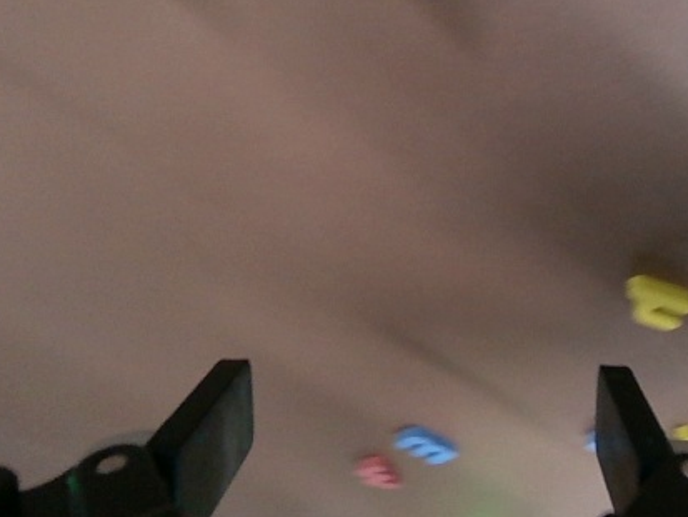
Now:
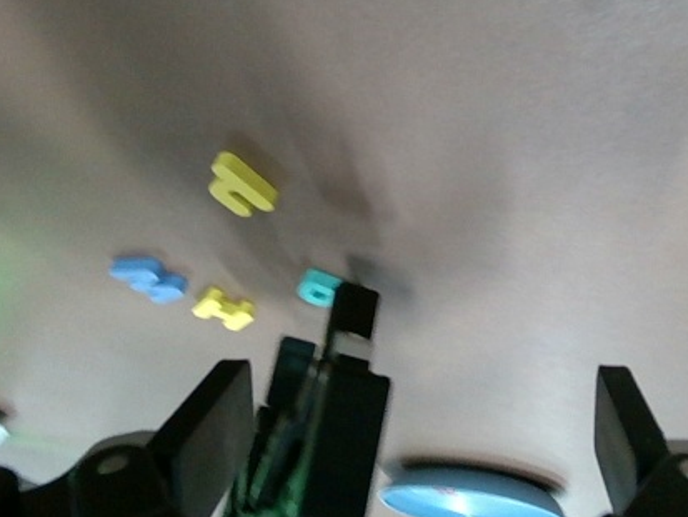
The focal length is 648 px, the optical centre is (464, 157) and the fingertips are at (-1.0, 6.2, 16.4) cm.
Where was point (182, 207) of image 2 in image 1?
[626, 343]
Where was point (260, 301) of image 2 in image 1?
out of view
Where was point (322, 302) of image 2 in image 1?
out of view
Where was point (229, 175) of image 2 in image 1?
[645, 295]
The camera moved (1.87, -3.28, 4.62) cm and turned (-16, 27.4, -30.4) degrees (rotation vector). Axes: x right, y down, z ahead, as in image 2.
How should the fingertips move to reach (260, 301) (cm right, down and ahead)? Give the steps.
Same point in image 1: out of view, so can't triangulate
Estimated depth ~ 38.7 cm
Right of the camera = (x - centre x) * depth / focal length = (260 - 464) * 38.7 / 648 = -12.2 cm
Down from the camera = (y - centre y) * depth / focal length = (301 - 157) * 38.7 / 648 = 8.6 cm
Offset = (right, down, depth) - fingertips = (-12.2, 8.6, 38.7) - (-1.0, 6.2, 16.4) = (-11.2, 2.4, 22.3) cm
If I closed now, would that point be between the fingertips? no
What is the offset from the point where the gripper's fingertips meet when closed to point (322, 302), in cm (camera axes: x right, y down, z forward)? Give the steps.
Same point in image 1: out of view, so can't triangulate
Estimated depth ~ 35.7 cm
Right of the camera = (x - centre x) * depth / focal length = (322 - 464) * 35.7 / 648 = -7.8 cm
Down from the camera = (y - centre y) * depth / focal length = (302 - 157) * 35.7 / 648 = 8.0 cm
Offset = (right, down, depth) - fingertips = (-7.8, 8.0, 35.7) - (-1.0, 6.2, 16.4) = (-6.8, 1.8, 19.3) cm
If I closed now, would that point be between the fingertips? no
